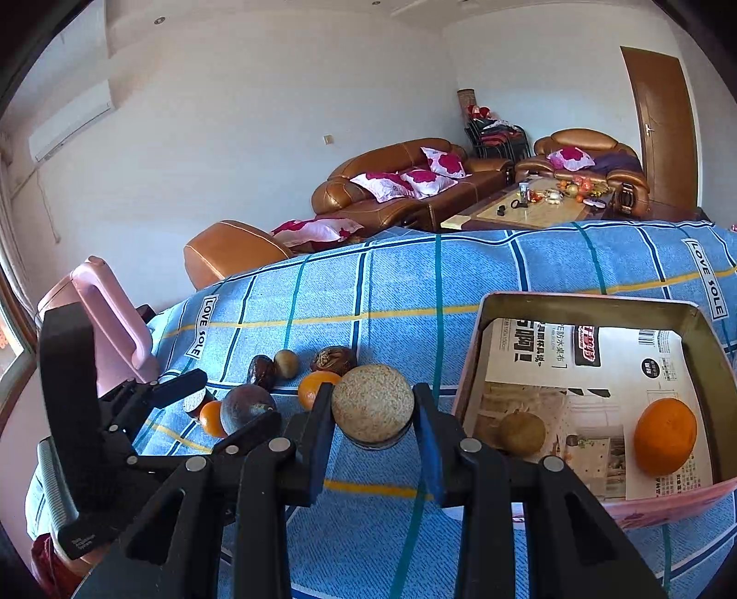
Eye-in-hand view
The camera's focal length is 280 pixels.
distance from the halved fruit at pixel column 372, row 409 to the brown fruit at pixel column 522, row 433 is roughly 9.1 centimetres
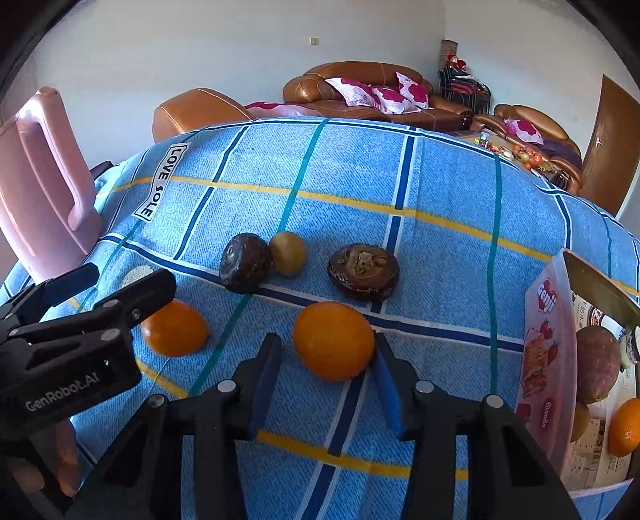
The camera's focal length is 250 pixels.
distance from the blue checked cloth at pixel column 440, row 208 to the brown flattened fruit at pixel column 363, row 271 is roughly 8.2 centimetres
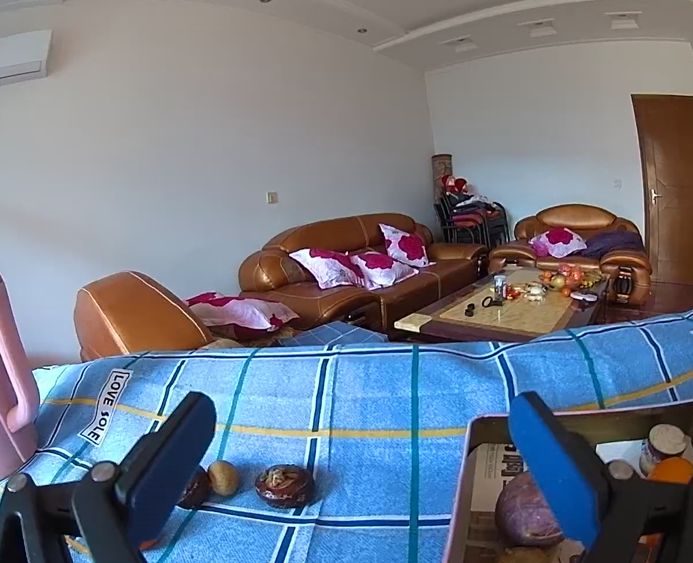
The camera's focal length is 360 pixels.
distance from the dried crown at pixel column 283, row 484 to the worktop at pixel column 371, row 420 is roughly 8.8 centimetres
